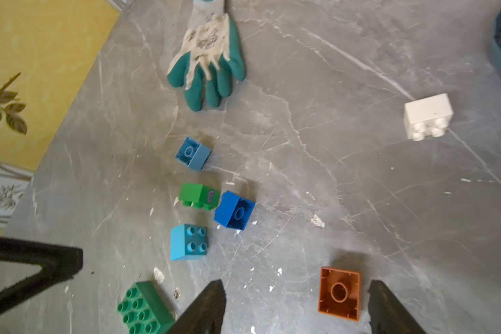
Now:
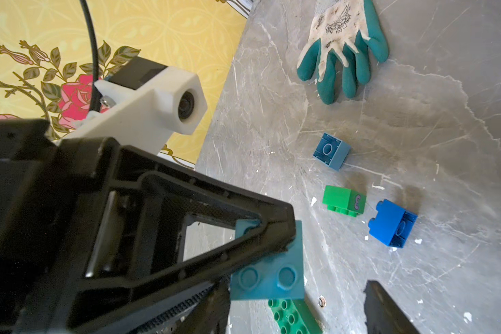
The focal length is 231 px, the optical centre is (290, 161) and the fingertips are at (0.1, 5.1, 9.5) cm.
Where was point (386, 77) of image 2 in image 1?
[242, 93]
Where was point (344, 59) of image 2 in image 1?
[208, 73]
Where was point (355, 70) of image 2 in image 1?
[216, 84]
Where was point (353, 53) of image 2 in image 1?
[215, 69]
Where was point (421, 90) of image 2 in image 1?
[265, 107]
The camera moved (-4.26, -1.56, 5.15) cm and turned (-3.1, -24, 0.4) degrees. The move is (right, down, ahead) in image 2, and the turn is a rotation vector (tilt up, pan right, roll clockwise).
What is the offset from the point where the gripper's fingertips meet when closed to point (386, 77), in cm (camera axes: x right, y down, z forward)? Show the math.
Same point in image 1: (242, 93)
Lens distortion: small
Corrected for the turn = (242, 93) rotated by (3.1, 24, -0.4) degrees = (340, 79)
Shift in x = 340 - 386 = -46 px
Pixels from centre = 340 - 290 = 50 px
Depth = (focal length * move right - pixels from centre * move ahead) / shift = (231 * (-4.26) - 50 * 5.15) / (-46) = (-984.06 - 257.5) / (-46) = -1241.56 / (-46) = 27.0 cm
Right of the camera ~ 11.1 cm
Down from the camera ~ -9.2 cm
From the fingertips = (right, down, depth) - fingertips = (11.1, -9.2, 27.0) - (0.1, 5.1, 9.5) = (11.0, -14.3, 17.5) cm
Between the fingers? no
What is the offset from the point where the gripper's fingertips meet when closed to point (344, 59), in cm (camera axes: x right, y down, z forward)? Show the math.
Same point in image 1: (208, 73)
Lens distortion: small
Corrected for the turn = (208, 73) rotated by (3.1, 24, -0.4) degrees = (307, 64)
Shift in x = 307 - 344 = -37 px
Pixels from centre = 307 - 290 = 17 px
Depth = (focal length * move right - pixels from centre * move ahead) / shift = (231 * (-4.26) - 17 * 5.15) / (-37) = (-984.06 - 87.55) / (-37) = -1071.61 / (-37) = 29.0 cm
Right of the camera ~ 6.7 cm
Down from the camera ~ -12.0 cm
From the fingertips = (right, down, depth) - fingertips = (6.7, -12.0, 29.0) - (0.1, 5.1, 9.5) = (6.6, -17.1, 19.5) cm
Between the fingers? no
